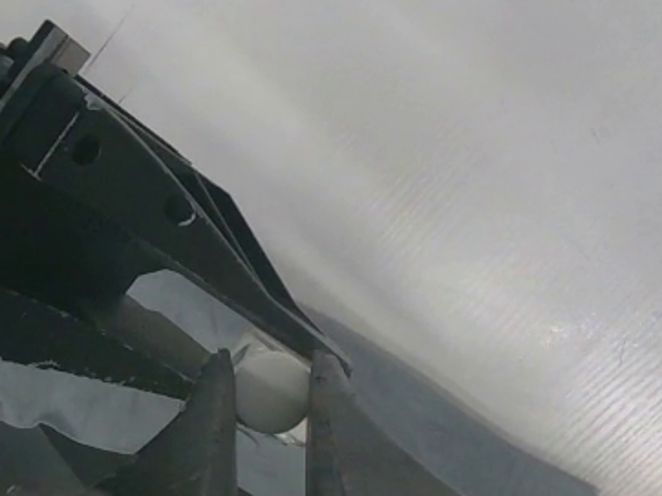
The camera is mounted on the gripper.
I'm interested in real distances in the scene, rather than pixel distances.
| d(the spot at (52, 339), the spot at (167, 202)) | 5 cm |
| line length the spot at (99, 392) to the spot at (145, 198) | 30 cm |
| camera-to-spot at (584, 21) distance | 43 cm |
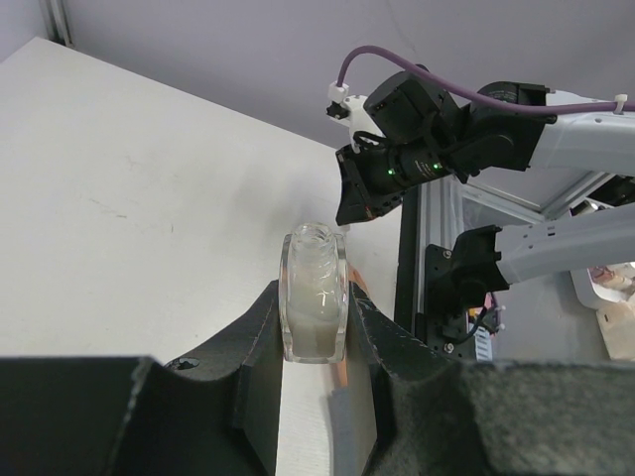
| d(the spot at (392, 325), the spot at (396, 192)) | 41 cm |
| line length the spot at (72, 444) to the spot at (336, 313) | 9 cm |
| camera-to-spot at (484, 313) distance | 61 cm |
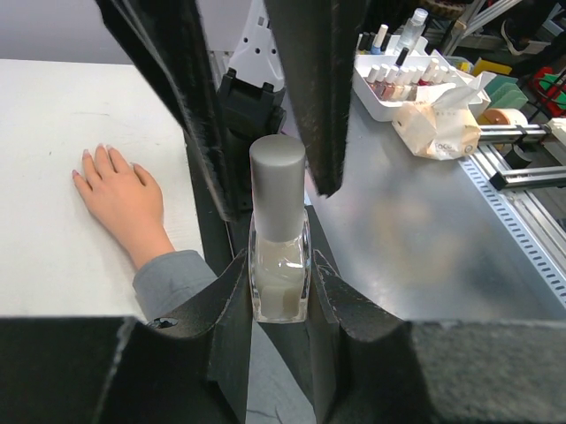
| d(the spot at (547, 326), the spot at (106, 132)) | 57 cm |
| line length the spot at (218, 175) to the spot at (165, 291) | 29 cm |
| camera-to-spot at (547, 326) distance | 3 cm |
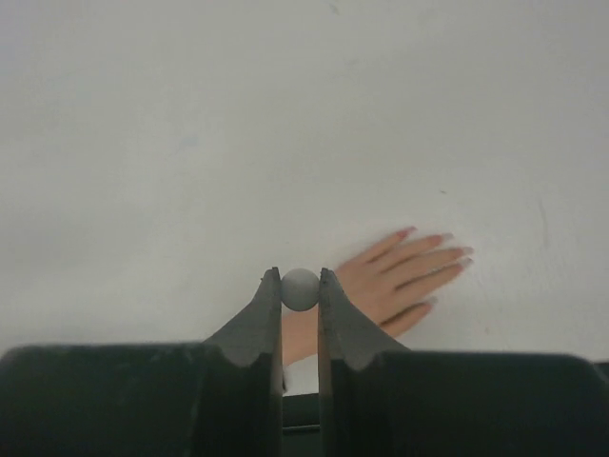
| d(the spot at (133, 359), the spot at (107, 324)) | 49 cm |
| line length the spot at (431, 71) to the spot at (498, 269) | 21 cm |
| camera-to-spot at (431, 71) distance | 39 cm |
